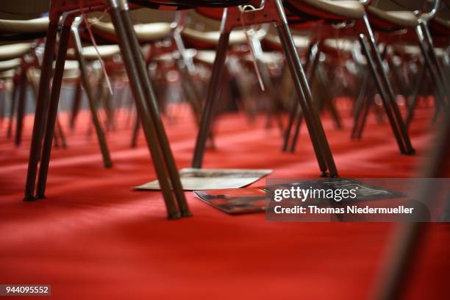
Q1. quick check: the metal chair leg at pixel x=155, y=116 or the folded brochure at pixel x=214, y=178 closer to cam?
A1. metal chair leg

Q2. Which is nearer in depth, the chair seat at pixel x=139, y=29 or the magazine on the floor at pixel x=262, y=193?
A2. magazine on the floor

Q3. Which is bigger, the metal chair leg at pixel x=155, y=116 or the folded brochure at pixel x=214, y=178?
A3. metal chair leg

